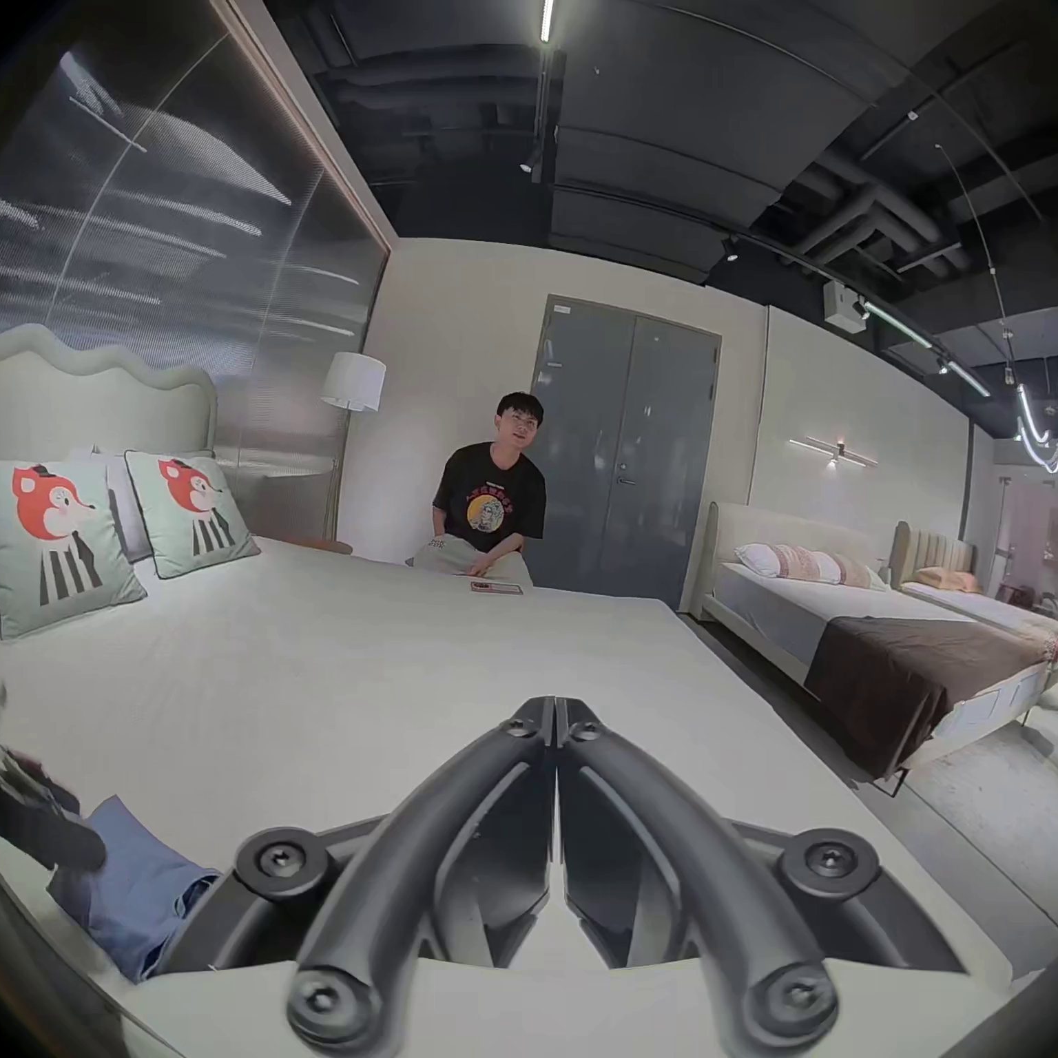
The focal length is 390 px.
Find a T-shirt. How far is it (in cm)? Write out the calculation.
Location: (485, 501)
Edges: (441, 482), (544, 517)
Apparent size = √((544 - 441)² + (517 - 482)²) = 109 px
Actual size ≈ 48.6 cm
Distance = focal length · actual size / apparent size = 390 · 48.6 / 109 = 173.9 cm
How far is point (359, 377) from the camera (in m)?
1.931
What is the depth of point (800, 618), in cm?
173.8
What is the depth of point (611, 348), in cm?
278.2
